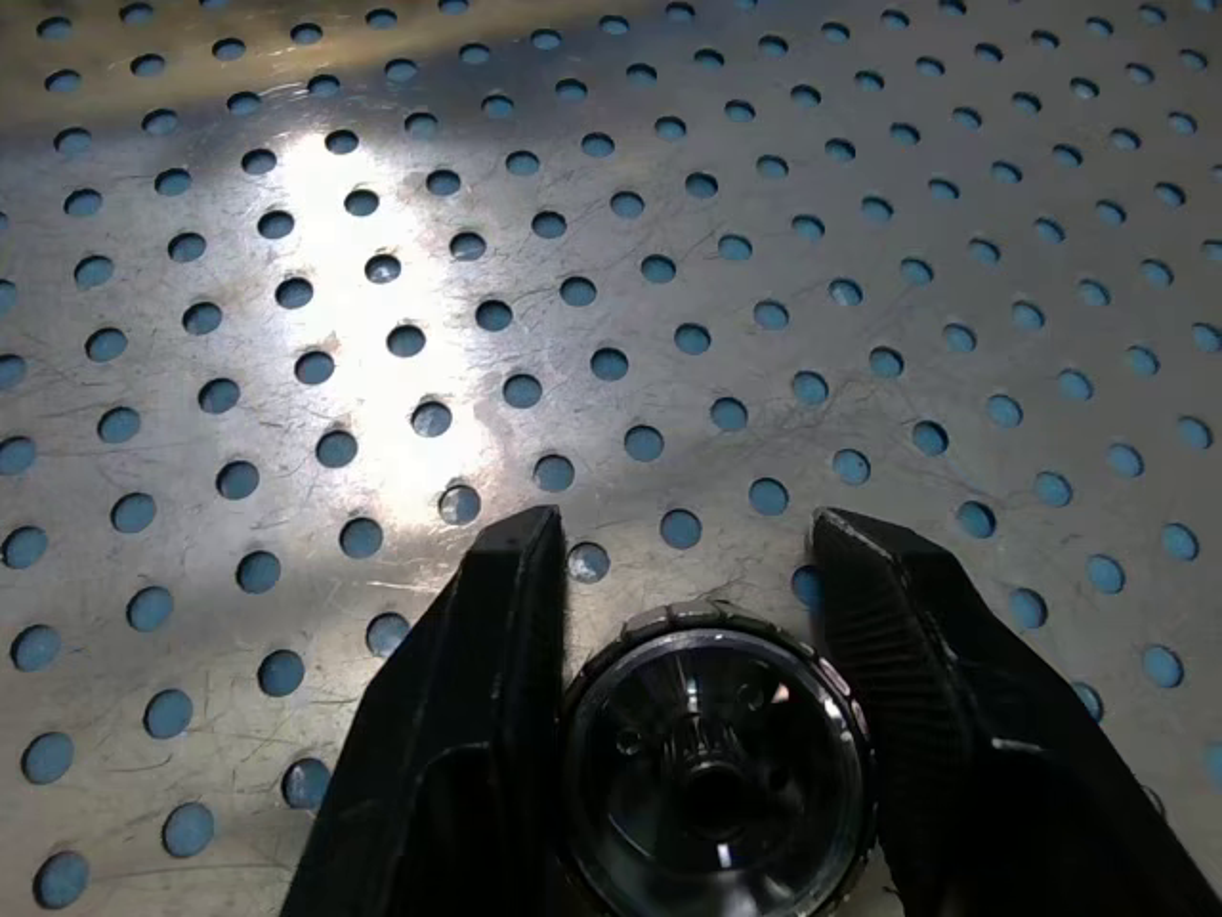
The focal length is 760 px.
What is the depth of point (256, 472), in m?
0.108
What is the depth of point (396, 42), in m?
0.143
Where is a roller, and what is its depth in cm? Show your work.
Pixel: (711, 742)
Opposite edges: (562, 760), (869, 760)
Size in the image = 869 − 562 = 307 px
Actual size ≈ 3.2 cm
Distance from the camera = focal length × actual size ÷ size in the image = 760 × 3.2 ÷ 307 = 7.9 cm
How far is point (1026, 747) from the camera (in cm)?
5.8
